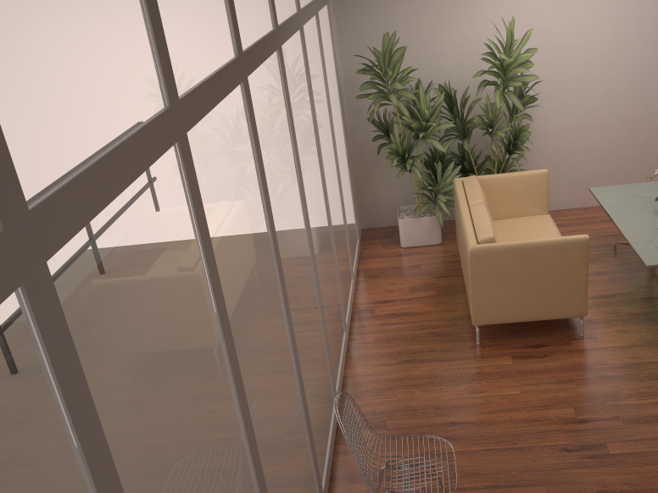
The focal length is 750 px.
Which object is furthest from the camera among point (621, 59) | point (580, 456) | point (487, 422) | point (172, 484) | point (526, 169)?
point (526, 169)

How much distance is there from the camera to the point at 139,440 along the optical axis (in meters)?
1.73

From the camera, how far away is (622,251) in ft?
22.7

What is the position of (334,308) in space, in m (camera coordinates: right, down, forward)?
(0.04, 0.45, 5.40)

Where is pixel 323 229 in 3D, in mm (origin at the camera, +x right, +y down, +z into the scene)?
(-36, -117, 5237)

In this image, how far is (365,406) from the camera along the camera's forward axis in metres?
5.08

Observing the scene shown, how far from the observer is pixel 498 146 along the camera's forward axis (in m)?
7.83

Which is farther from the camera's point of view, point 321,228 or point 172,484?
point 321,228

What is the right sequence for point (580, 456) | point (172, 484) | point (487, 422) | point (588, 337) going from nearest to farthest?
point (172, 484)
point (580, 456)
point (487, 422)
point (588, 337)

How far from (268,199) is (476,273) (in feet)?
8.01

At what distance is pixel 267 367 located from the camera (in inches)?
122

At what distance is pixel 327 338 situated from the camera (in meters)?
4.86

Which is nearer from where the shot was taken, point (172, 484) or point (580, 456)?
point (172, 484)

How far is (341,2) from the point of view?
299 inches

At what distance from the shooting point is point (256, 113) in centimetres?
343

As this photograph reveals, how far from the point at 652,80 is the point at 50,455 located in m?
7.57

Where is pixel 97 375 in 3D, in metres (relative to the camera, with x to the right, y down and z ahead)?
(-0.48, 0.27, 1.56)

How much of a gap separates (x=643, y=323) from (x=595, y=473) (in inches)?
74.4

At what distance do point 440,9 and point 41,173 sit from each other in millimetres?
6664

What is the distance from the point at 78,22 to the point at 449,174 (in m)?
5.95

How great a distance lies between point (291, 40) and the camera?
465cm

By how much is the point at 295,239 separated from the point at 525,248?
2.02 meters
